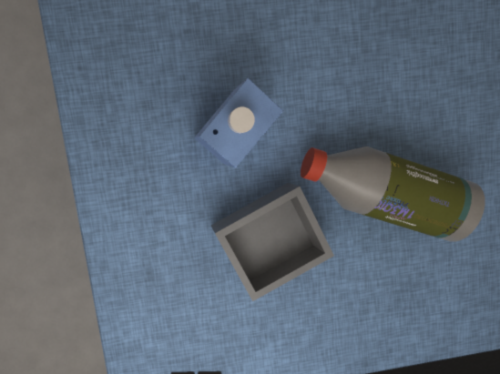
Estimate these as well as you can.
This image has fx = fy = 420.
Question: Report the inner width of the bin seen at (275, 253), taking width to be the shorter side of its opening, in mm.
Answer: approximately 64 millimetres

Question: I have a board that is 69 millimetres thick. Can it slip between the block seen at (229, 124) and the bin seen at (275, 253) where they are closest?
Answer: no

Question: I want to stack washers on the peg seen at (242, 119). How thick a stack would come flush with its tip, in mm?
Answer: approximately 12 millimetres

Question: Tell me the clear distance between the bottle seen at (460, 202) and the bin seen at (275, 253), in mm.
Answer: approximately 9 millimetres

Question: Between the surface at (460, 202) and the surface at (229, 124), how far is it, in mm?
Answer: approximately 233 millimetres

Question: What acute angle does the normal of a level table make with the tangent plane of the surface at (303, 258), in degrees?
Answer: approximately 0°

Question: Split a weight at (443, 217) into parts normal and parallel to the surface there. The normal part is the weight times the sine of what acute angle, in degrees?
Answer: approximately 67°

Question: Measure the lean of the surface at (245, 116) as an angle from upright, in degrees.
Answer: approximately 90°

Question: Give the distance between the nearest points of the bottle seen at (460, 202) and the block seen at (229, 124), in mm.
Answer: approximately 50 millimetres

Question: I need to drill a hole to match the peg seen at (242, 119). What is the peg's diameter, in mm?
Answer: approximately 20 millimetres

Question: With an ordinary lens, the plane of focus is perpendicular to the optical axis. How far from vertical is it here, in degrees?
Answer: approximately 78°

